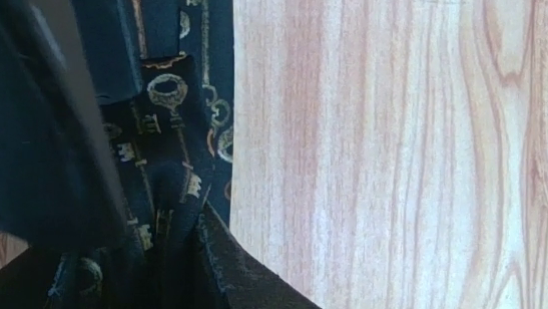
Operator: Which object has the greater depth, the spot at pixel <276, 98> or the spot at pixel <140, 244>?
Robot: spot at pixel <276, 98>
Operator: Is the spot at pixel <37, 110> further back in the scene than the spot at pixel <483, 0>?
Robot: Nope
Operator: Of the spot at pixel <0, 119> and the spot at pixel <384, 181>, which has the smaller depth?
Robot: spot at pixel <0, 119>
